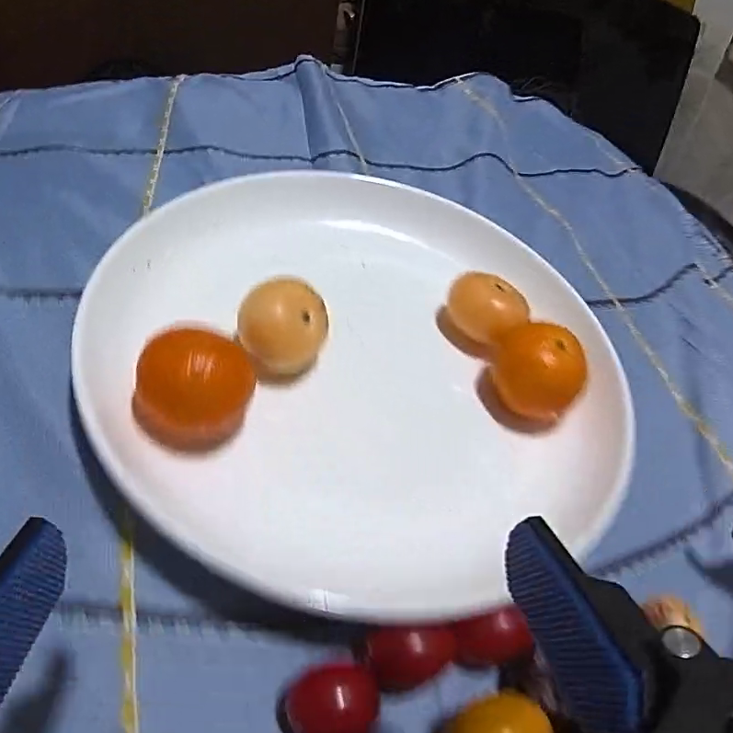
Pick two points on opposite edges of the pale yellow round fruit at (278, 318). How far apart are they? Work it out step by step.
Real size ≈ 4.0 cm
Opposite edges: (254, 288), (314, 361)
Size in pixels = √((314 - 254)² + (361 - 288)²) = 94 px
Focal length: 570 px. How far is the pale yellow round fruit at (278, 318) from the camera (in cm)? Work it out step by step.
Depth = focal length × real size / size in pixels = 570 × 4.0 / 94 = 24.3 cm
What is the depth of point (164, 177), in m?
0.369
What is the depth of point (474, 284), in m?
0.269
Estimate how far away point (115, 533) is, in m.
0.201
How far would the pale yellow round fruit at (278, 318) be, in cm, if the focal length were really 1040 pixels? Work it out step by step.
Depth = focal length × real size / size in pixels = 1040 × 4.0 / 94 = 44.3 cm
